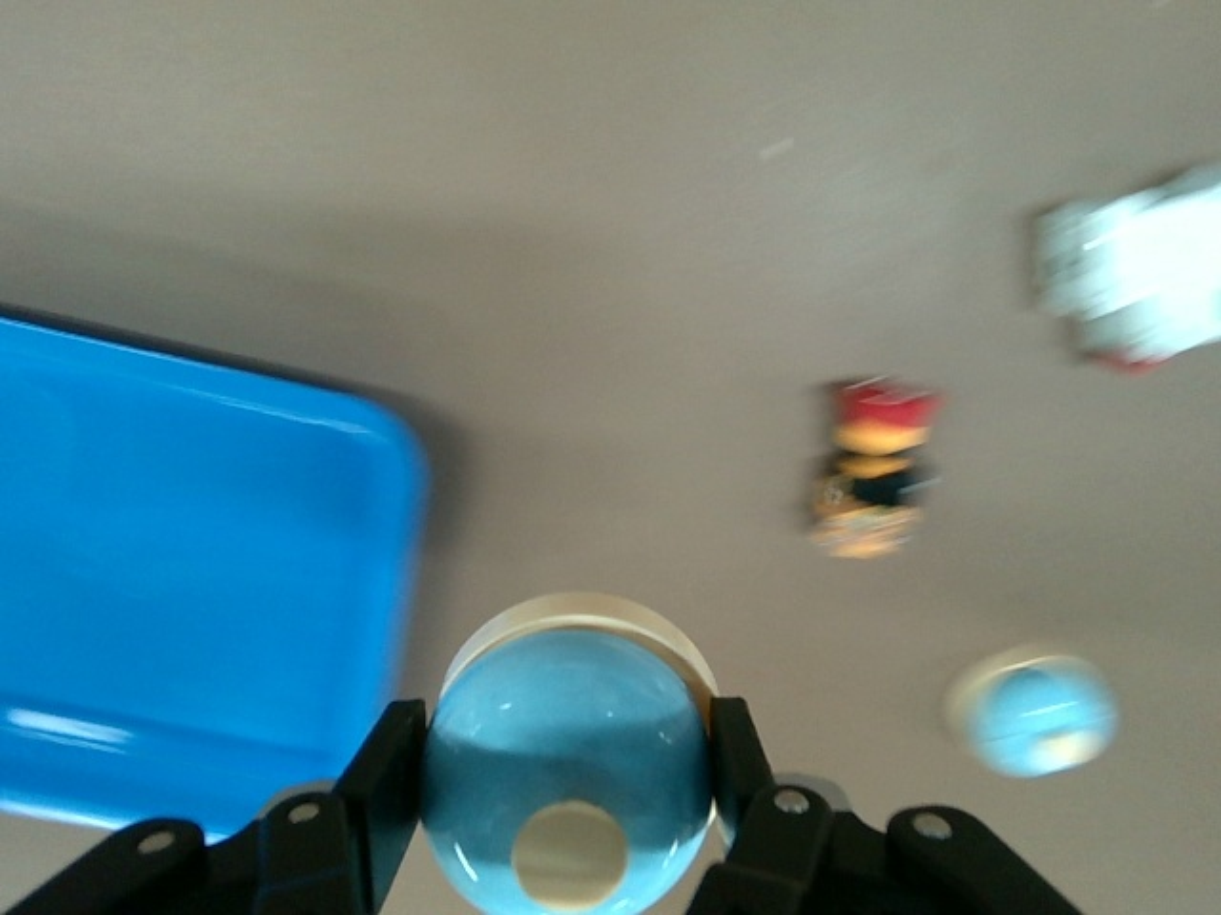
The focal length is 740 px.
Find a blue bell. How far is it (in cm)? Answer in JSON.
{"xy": [567, 772], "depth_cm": 12.4}
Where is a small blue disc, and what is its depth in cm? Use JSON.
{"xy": [1033, 715], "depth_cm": 35.9}
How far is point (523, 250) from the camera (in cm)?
32.4
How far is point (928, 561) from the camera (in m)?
0.37
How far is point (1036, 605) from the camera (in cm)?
37.7
